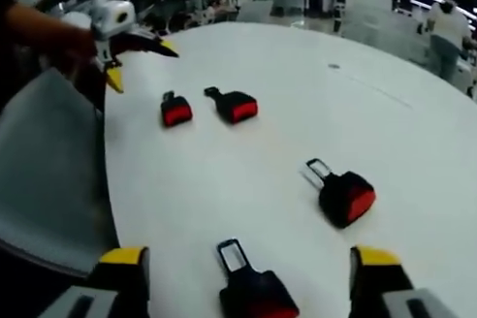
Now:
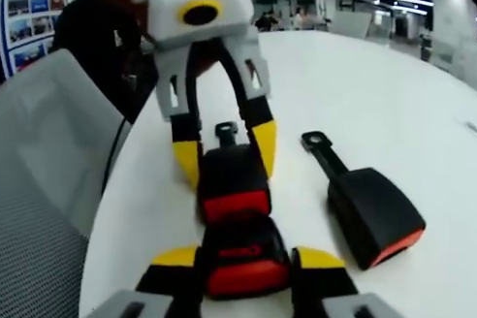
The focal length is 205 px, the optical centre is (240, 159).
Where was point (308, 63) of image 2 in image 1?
[212, 52]
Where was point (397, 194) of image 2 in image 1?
[244, 94]
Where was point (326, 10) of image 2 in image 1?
out of view
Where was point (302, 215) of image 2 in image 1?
[207, 115]
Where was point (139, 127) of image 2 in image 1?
[110, 110]
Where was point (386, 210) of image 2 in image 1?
[237, 99]
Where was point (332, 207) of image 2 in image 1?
[220, 110]
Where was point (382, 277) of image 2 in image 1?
[246, 126]
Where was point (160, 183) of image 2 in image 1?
[138, 124]
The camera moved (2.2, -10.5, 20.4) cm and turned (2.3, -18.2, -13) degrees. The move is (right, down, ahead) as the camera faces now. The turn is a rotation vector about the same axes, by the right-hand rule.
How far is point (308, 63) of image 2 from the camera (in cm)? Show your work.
Match in image 1: (212, 52)
Lens distortion: too large to triangulate
Depth ≈ 48.5 cm
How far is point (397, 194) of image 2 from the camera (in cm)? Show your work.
Match in image 1: (244, 94)
Lens distortion: too large to triangulate
Depth ≈ 11.1 cm
